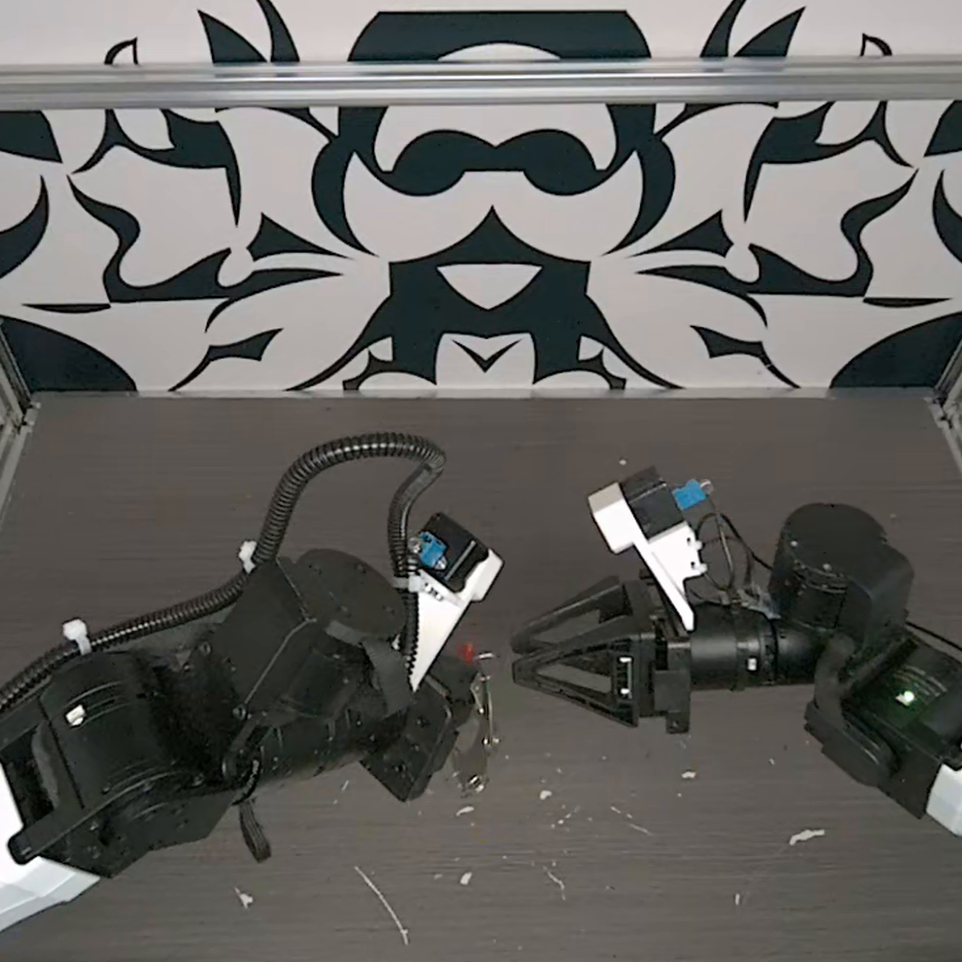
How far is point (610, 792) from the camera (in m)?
0.907
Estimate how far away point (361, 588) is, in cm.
45.2
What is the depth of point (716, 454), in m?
1.186
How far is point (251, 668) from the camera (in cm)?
42.0
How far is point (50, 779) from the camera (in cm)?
40.0
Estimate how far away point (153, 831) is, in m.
0.414
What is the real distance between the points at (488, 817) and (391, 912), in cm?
11.8
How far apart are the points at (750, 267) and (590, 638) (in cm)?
71.4
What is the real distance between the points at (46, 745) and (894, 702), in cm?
43.4
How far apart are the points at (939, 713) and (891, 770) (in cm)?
4.0
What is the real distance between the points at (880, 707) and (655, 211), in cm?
68.7
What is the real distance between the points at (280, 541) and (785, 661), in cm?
32.4
